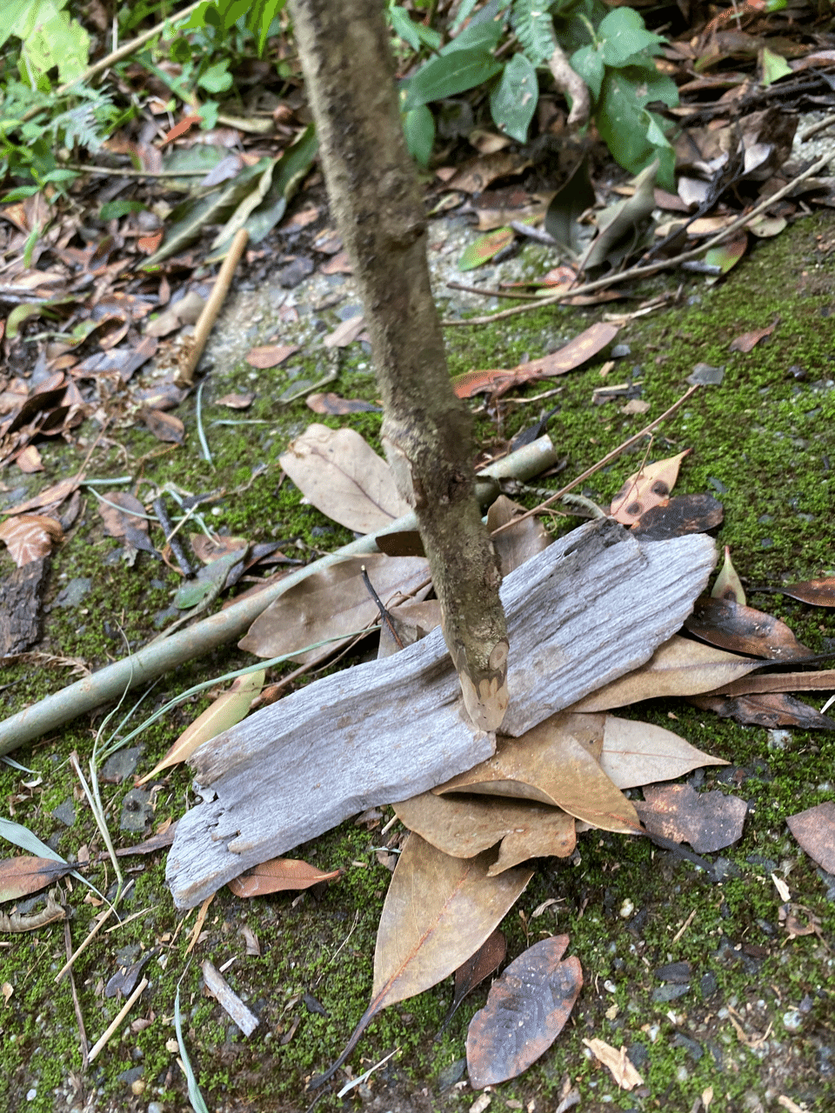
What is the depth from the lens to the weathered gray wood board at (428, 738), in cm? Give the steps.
Opposite edges: (166, 859), (714, 542)
Real size across the view ≈ 30.5 cm
Size in pixels = √((714 - 166)² + (859 - 542)²) = 633 px
Focal length ≈ 1160 px
Depth = focal length · real size / size in pixels = 1160 · 30.5 / 633 = 55.9 cm
